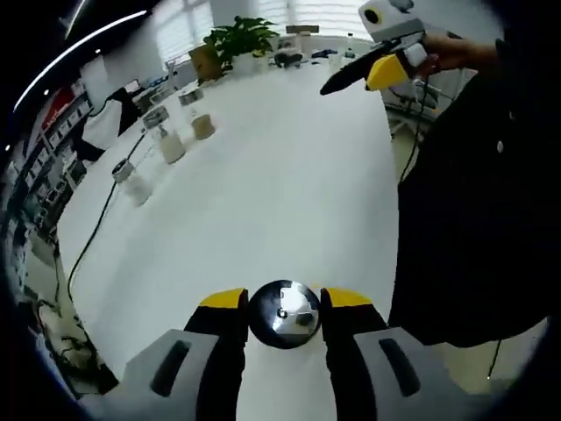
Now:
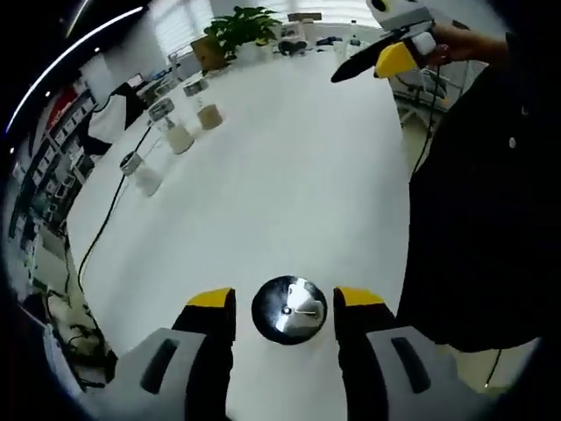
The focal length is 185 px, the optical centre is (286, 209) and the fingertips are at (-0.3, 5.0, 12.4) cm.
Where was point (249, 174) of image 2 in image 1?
[241, 183]
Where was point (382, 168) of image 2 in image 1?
[372, 177]
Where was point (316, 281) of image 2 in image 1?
[310, 284]
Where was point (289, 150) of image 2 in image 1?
[282, 159]
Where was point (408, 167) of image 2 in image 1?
[396, 175]
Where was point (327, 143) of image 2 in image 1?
[319, 153]
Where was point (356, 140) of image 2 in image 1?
[347, 151]
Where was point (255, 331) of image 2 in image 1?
[252, 335]
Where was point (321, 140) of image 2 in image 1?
[313, 150]
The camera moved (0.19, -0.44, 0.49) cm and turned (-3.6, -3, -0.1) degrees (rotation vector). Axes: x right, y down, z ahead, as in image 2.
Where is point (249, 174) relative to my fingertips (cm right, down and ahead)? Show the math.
Same point in image 1: (241, 183)
Lens distortion: small
Corrected for the turn = (241, 183) rotated by (3.6, 3, 0.1) degrees = (251, 171)
Parallax in y = 171 - 174 = -3 px, too small to triangulate
Estimated depth ≈ 27.7 cm
Right of the camera ≈ -5.7 cm
Down from the camera ≈ -5.3 cm
From the fingertips = (right, down, depth) - fingertips = (-5.7, -5.3, 27.7) - (-0.3, 5.0, 12.4) = (-5.4, -10.3, 15.3) cm
Between the fingers? no
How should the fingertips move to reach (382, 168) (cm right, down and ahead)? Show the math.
Same point in image 1: (372, 177)
Lens distortion: too large to triangulate
Estimated depth ≈ 24.9 cm
Right of the camera ≈ 14.5 cm
Down from the camera ≈ -6.2 cm
From the fingertips = (right, down, depth) - fingertips = (14.5, -6.2, 24.9) - (-0.3, 5.0, 12.4) = (14.8, -11.2, 12.5) cm
Between the fingers? no
